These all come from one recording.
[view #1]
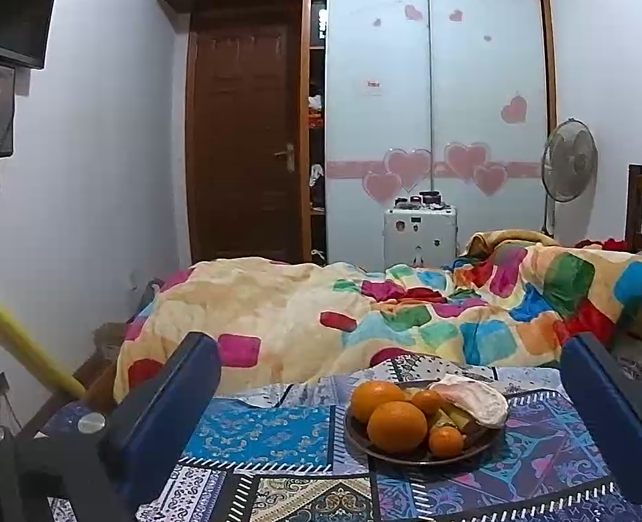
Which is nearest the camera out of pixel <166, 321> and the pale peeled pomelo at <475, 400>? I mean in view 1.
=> The pale peeled pomelo at <475, 400>.
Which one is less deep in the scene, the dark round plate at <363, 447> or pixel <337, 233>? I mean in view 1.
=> The dark round plate at <363, 447>.
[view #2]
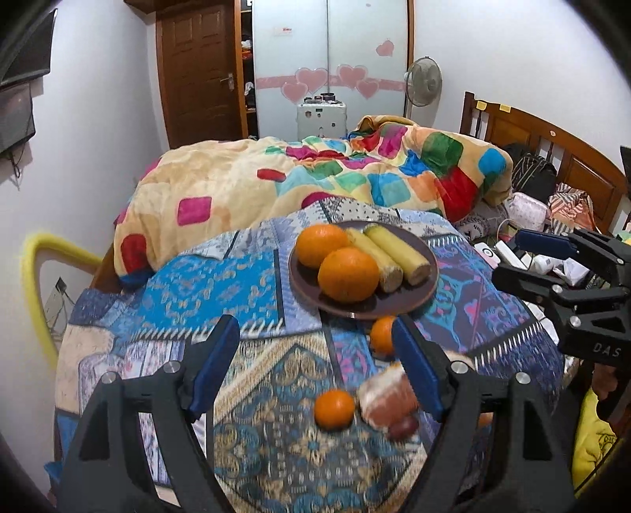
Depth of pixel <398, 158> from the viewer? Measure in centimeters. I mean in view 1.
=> Approximately 226.2 centimetres.
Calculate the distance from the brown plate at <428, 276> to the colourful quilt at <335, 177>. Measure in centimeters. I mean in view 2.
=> Approximately 45.2 centimetres.
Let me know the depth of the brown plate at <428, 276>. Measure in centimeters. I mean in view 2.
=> Approximately 28.5 centimetres.
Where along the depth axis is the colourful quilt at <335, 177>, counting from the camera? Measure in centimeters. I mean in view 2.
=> Approximately 65.6 centimetres.
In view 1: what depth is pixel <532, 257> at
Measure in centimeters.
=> Approximately 99.0 centimetres.
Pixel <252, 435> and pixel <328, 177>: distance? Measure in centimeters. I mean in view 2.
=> Approximately 62.9 centimetres.
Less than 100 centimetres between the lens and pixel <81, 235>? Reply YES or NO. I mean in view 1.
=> NO.
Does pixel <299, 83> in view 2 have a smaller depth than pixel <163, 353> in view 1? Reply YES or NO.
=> NO.
